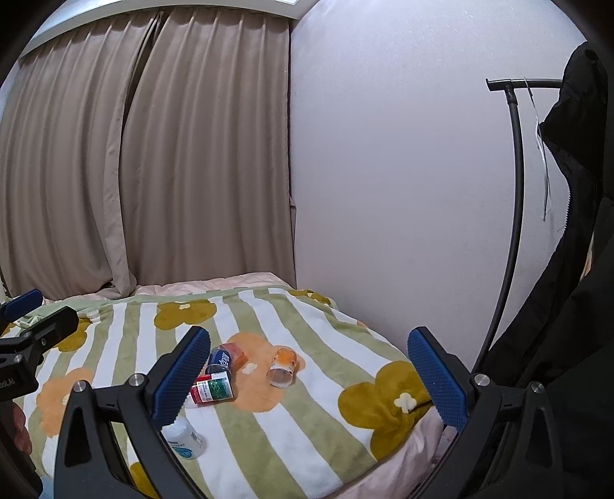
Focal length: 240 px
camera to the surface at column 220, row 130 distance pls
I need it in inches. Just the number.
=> 41.2
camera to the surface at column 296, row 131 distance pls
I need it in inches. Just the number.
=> 45.3
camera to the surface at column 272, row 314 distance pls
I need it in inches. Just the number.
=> 28.3
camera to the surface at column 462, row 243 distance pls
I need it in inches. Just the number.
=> 20.3
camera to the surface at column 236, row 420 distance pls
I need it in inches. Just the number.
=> 14.1
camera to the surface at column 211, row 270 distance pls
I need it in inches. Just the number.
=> 46.7
